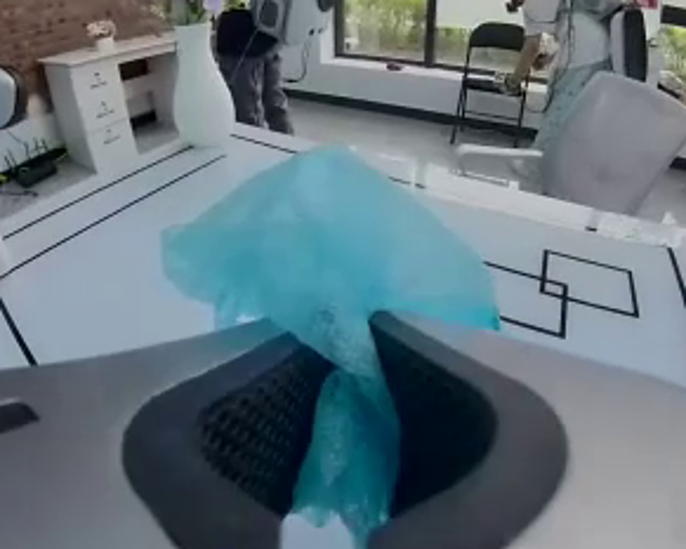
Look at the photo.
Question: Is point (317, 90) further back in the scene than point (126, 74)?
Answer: Yes.

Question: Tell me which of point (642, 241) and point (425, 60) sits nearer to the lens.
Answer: Point (642, 241).

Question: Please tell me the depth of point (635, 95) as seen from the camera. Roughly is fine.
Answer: 66cm.

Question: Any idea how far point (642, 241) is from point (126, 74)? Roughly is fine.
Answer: 321cm.

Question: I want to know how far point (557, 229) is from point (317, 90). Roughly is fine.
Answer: 313cm.

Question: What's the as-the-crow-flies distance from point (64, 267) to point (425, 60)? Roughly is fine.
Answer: 300cm.

